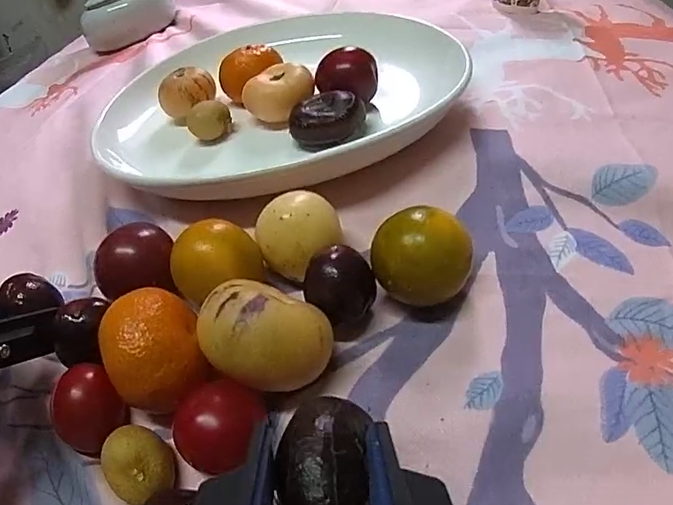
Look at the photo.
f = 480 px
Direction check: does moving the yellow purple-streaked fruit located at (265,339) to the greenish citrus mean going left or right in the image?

right

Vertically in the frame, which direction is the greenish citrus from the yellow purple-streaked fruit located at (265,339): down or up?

up

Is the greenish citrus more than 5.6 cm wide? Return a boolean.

False

